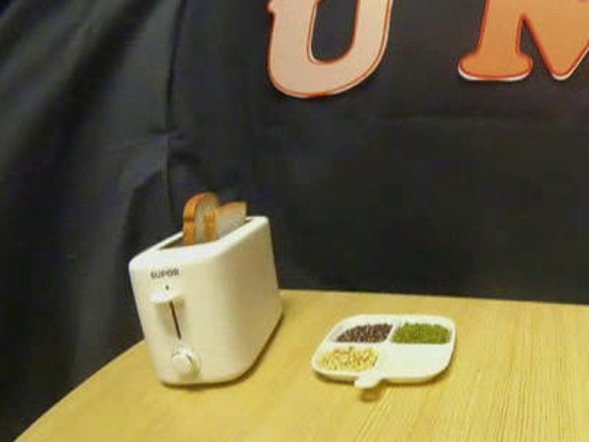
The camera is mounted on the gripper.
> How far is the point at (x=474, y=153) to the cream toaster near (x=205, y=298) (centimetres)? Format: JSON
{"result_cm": 49.6}
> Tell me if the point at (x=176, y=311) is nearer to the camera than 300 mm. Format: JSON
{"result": false}
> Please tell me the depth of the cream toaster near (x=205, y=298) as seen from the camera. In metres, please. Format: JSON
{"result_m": 0.512}
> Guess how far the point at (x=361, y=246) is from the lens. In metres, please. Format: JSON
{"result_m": 0.888}
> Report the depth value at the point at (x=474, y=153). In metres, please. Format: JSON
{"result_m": 0.744}
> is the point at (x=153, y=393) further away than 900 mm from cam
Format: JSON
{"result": false}
